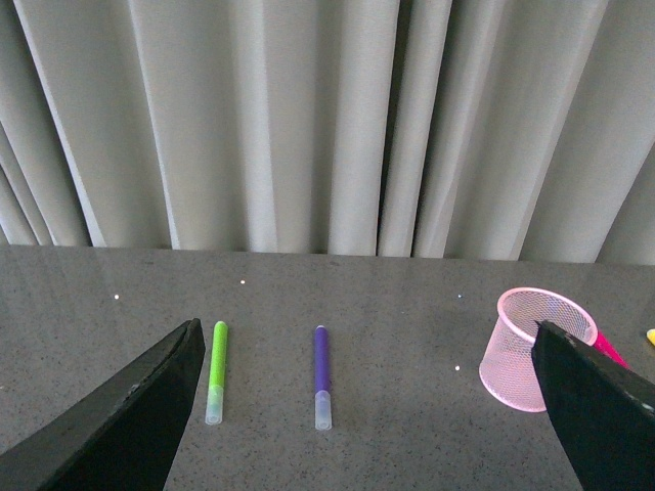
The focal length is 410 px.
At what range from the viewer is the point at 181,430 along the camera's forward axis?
3.51 inches

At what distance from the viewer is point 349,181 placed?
1.969 ft

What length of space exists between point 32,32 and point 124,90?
4.47 inches

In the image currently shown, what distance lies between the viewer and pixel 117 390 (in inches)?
2.85

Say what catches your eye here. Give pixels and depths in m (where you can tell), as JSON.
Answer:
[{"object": "cup", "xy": [528, 349]}, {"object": "purple pen", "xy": [320, 374], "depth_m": 0.441}]

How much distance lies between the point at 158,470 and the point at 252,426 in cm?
33.6

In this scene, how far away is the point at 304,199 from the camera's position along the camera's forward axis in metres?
0.63

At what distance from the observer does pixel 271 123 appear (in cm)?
53.7

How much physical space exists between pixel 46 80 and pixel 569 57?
0.64 meters

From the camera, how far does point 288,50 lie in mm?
498

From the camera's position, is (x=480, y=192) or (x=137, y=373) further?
(x=480, y=192)

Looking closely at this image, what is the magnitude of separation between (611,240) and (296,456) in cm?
63.0

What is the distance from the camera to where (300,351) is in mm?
479

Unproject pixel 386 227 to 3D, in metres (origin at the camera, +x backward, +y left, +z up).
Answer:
(-0.651, -0.094, 0.038)

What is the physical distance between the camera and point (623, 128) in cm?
56.4

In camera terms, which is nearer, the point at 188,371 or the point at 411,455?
the point at 188,371

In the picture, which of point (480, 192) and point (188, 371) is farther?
point (480, 192)

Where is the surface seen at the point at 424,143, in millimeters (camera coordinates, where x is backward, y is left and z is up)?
(-563, -134, 149)
